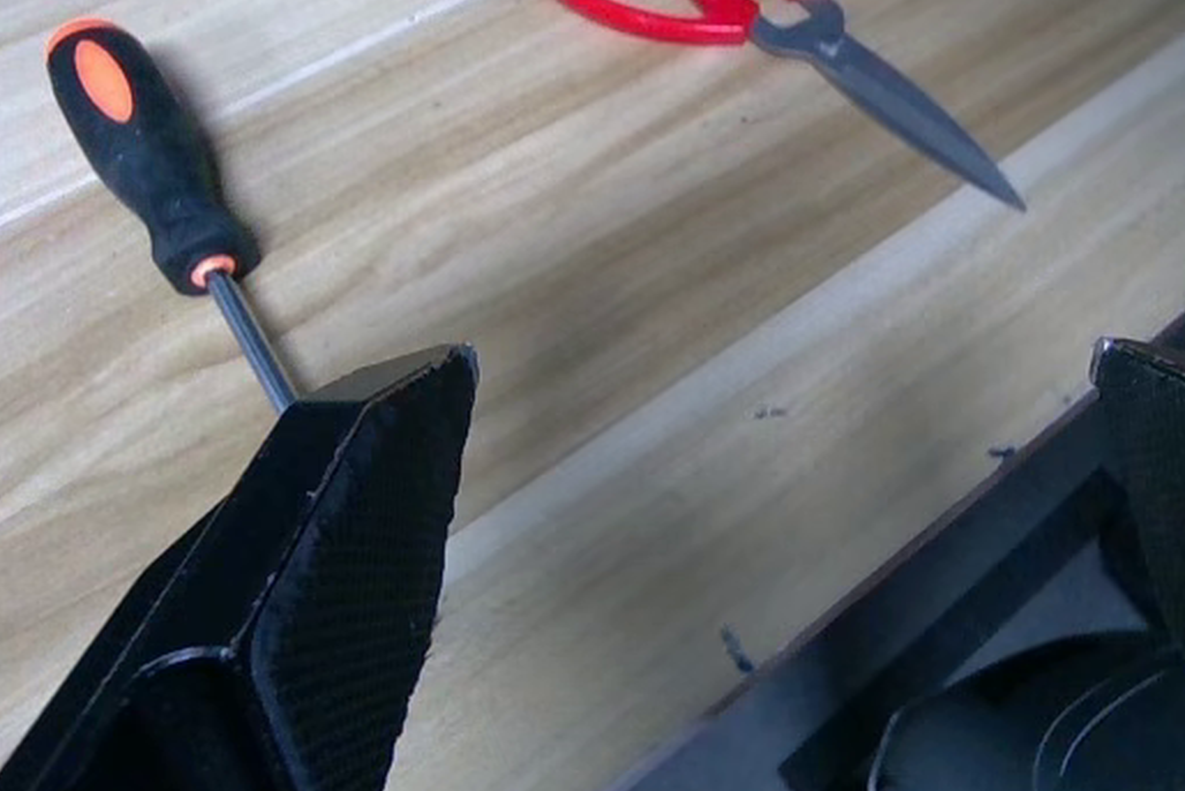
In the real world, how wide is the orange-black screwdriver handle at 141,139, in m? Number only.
0.024
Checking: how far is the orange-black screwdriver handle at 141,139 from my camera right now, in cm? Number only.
21.1
